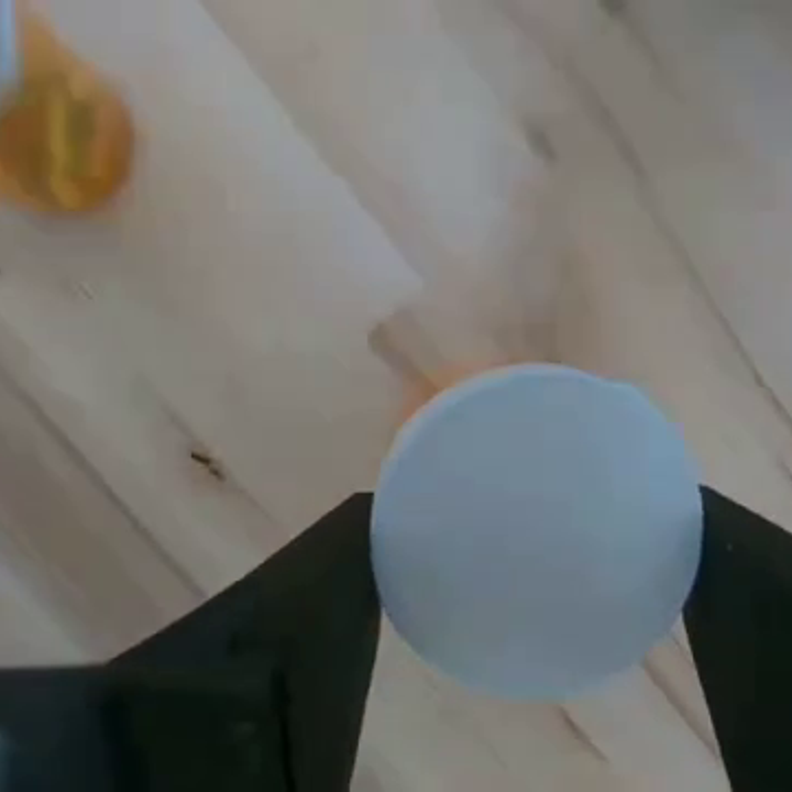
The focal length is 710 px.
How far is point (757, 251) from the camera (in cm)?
18.3
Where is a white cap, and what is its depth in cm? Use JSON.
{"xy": [537, 498], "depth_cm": 8.9}
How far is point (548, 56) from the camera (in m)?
0.178
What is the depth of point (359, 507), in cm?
9.9
